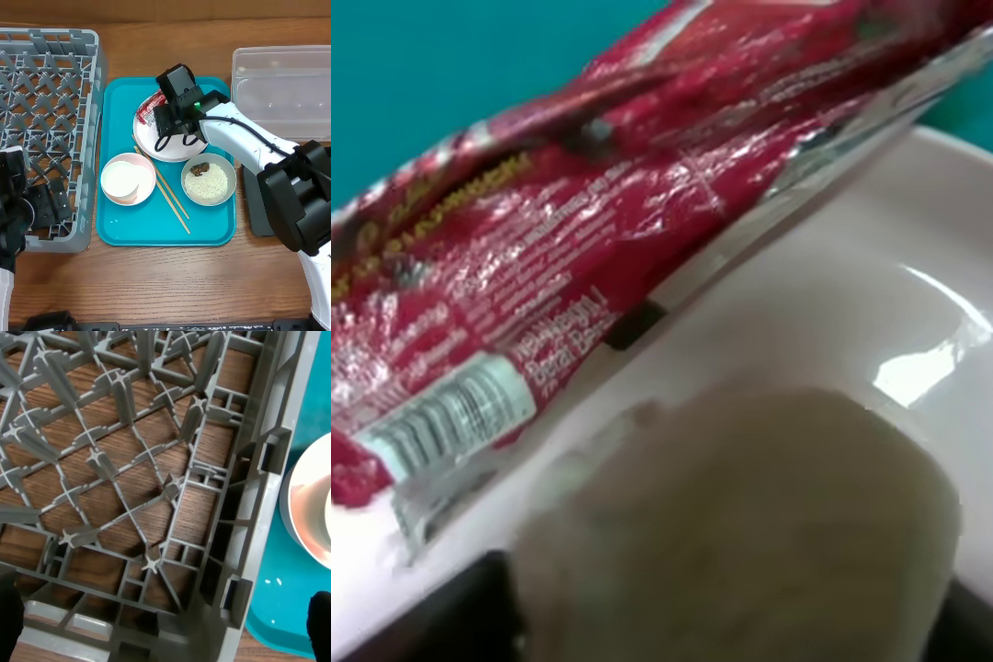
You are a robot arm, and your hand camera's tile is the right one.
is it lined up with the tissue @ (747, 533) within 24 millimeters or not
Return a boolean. True
